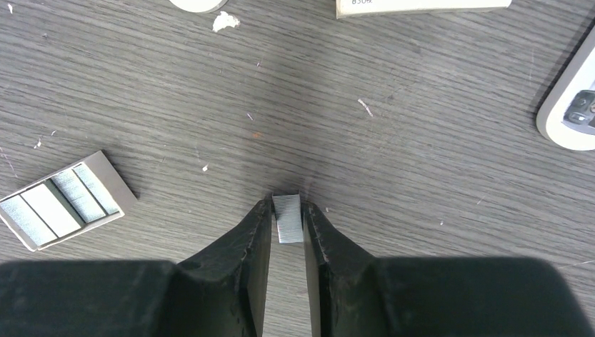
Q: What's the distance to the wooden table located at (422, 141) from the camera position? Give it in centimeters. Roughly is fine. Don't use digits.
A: thirteen centimetres
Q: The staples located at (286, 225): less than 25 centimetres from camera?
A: yes
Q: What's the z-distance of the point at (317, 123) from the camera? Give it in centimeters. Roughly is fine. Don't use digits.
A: thirteen centimetres
